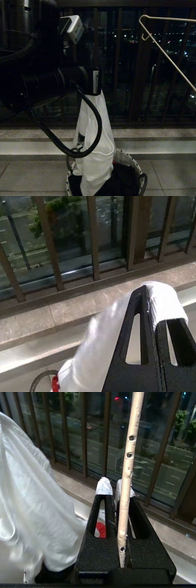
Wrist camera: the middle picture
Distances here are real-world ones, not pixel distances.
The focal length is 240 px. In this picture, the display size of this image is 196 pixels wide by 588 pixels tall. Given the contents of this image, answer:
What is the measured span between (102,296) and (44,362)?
37.5 cm

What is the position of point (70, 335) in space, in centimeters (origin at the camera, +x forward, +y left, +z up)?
(92.9, 10.3, -16.1)

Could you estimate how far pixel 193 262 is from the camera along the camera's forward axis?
958 mm

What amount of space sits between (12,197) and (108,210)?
0.264 m

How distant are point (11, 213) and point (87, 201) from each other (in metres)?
0.187

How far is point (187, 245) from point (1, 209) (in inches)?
25.10

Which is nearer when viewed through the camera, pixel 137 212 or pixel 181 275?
pixel 137 212

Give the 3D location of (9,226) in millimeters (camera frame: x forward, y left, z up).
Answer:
(642, 218, 170)

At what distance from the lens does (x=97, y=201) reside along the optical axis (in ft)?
2.228

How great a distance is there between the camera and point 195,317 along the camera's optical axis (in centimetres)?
111.3

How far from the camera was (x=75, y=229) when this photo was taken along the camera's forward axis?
725mm

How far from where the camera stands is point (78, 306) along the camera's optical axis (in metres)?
0.846

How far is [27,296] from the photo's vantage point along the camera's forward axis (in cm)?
81.4

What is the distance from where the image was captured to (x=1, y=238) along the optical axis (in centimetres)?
65.8

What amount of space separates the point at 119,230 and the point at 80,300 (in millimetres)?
276

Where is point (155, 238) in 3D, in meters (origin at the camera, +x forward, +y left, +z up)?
(0.861, -0.210, 0.200)

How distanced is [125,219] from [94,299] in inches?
11.52

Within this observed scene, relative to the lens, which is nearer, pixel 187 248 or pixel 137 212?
pixel 137 212

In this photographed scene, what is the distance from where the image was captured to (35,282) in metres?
0.824

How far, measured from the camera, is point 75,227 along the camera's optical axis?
71.9 centimetres
